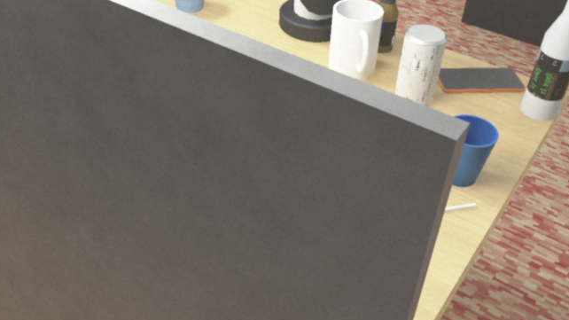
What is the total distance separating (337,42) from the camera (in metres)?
1.04

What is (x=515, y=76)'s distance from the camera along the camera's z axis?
1079mm

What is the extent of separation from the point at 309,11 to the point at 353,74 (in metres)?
0.16

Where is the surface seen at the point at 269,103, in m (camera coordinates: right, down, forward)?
(-0.010, -0.038, 0.403)

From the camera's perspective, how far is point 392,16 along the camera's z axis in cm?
109.3

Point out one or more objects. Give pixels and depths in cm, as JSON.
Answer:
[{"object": "phone", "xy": [479, 81], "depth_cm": 106.3}, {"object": "mug", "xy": [354, 37], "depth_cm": 101.7}, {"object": "bottle", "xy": [558, 55], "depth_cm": 91.5}]

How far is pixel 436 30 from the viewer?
0.96 meters

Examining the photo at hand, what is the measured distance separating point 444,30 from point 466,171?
79.94 inches

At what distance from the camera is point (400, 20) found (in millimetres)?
2772

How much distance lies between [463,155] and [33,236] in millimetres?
590

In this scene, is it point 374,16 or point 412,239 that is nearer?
point 412,239

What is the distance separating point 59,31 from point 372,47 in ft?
2.10

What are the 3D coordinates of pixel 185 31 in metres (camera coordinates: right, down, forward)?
(-0.068, -0.089, 0.414)

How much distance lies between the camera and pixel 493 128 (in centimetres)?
83.3

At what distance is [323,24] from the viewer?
1.15 meters

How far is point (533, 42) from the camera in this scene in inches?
103.57
